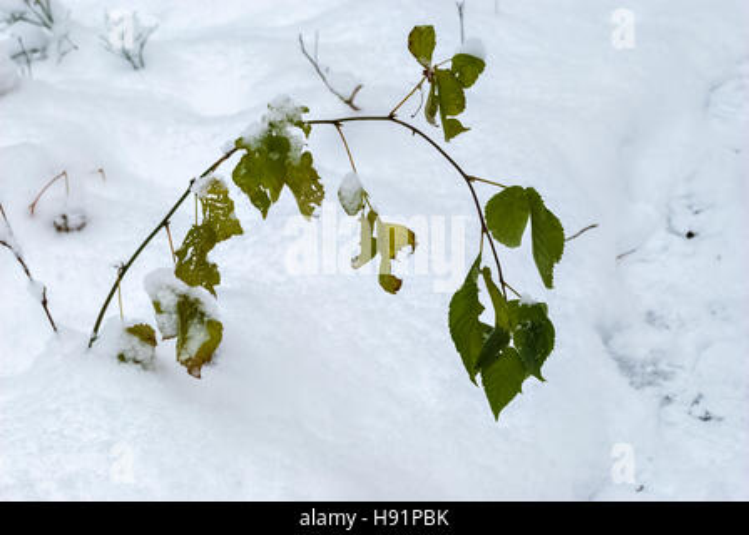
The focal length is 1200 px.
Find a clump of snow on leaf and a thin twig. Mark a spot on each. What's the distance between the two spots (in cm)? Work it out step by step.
Clump of snow on leaf: pixel (169, 300), depth ≈ 66.3 cm
Thin twig: pixel (149, 239), depth ≈ 68.1 cm
Offset across the image ≈ 3.7 cm
Depth offset = 68.1 − 66.3 = 1.8 cm
Straight-line distance = √(offset across the image² + depth offset²) = √(3.7² + 1.8²) = 4.1 cm
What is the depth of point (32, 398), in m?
0.717
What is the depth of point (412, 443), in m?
0.768
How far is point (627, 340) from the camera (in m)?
0.889
